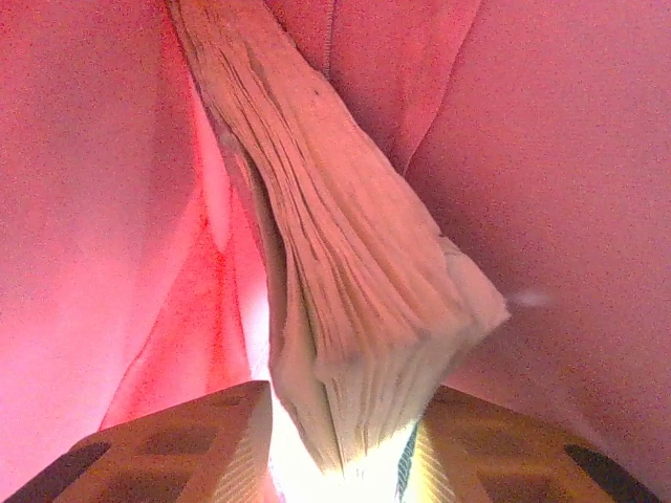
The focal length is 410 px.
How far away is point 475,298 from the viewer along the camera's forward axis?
0.068m

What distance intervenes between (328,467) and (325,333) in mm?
29

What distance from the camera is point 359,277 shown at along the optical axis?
6.9cm

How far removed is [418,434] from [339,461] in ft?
0.052

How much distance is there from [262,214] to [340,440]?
0.144 ft

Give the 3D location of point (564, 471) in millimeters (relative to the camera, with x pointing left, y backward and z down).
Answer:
(-32, -57, 31)

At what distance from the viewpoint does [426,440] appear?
0.225ft

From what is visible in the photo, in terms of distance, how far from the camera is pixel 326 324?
0.224ft

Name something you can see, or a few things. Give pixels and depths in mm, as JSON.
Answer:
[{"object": "book", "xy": [346, 262], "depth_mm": 71}]

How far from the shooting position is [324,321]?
6.8cm

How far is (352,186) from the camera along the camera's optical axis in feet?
0.249

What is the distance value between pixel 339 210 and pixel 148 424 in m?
0.050

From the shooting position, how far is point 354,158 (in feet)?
0.257

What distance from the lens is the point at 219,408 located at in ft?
0.249

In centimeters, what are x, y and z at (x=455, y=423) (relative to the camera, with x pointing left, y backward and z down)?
(-2.1, -7.1, 3.0)
